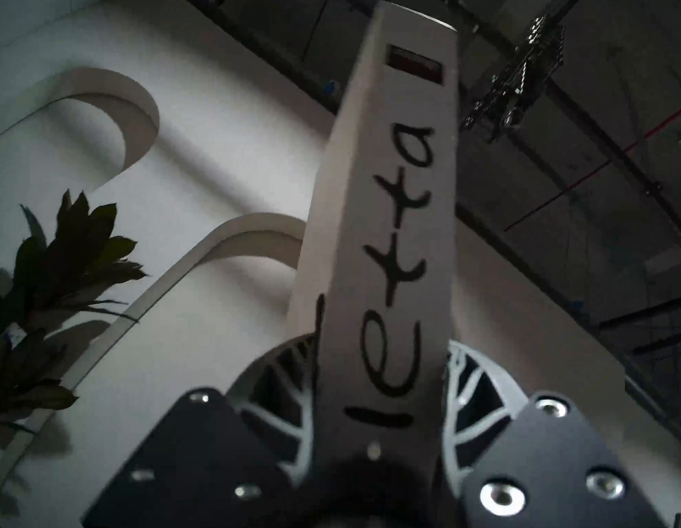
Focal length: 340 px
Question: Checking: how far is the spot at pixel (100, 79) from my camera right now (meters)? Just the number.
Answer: 1.68

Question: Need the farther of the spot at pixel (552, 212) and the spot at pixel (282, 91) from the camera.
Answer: spot at pixel (552, 212)

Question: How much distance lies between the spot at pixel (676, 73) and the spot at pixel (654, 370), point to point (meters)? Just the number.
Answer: 3.23

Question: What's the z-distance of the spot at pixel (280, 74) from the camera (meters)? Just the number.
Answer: 2.14

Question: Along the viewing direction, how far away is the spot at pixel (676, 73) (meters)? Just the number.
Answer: 2.13

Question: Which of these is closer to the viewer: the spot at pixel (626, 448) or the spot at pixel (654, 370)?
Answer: spot at pixel (626, 448)

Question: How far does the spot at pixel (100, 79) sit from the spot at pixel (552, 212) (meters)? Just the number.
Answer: 4.40

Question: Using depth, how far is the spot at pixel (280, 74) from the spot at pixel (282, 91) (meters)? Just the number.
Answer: 0.17

